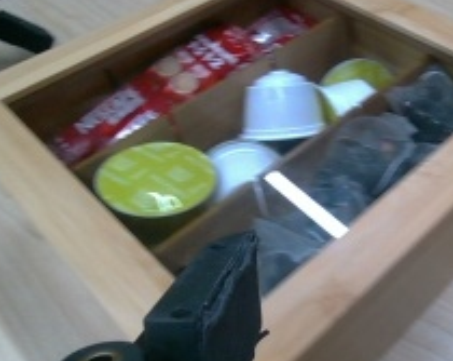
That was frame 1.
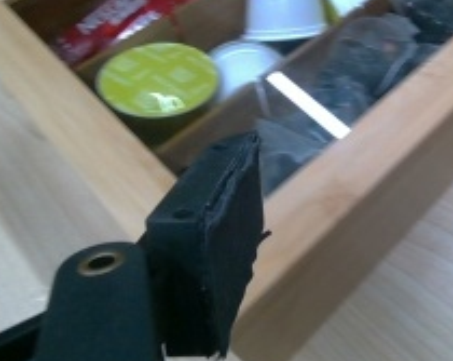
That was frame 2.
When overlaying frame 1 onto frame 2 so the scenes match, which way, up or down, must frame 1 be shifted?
up
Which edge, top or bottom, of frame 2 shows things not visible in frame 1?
bottom
